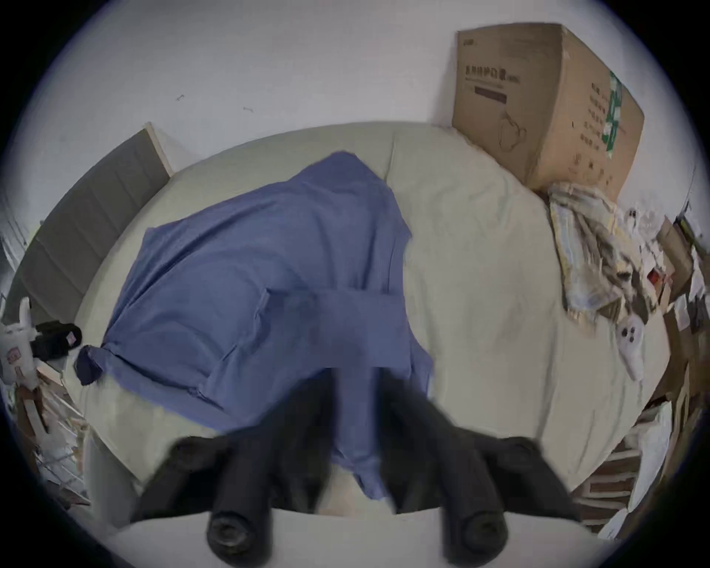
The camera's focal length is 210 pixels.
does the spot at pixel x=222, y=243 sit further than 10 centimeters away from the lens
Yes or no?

Yes

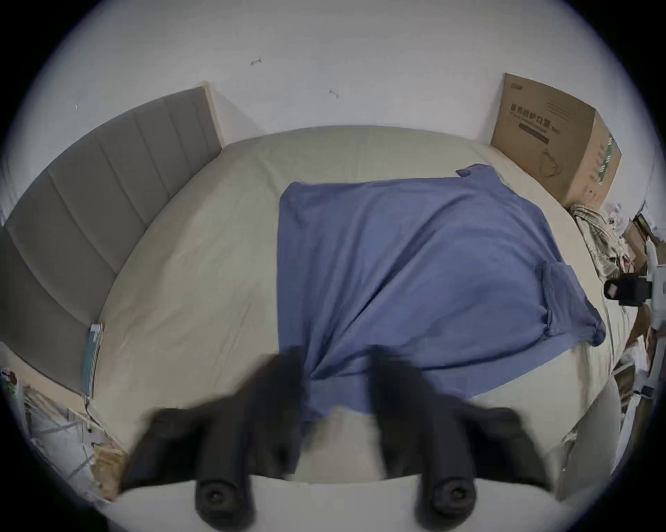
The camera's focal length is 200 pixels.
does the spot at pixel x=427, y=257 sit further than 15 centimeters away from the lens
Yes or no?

Yes

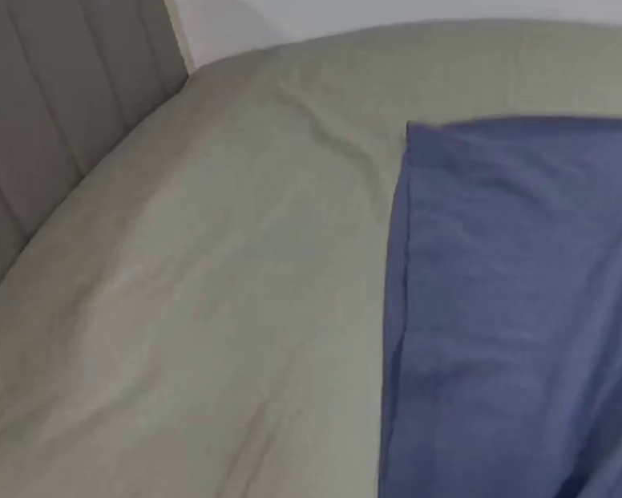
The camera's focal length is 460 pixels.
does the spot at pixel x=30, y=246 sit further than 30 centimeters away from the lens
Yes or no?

Yes

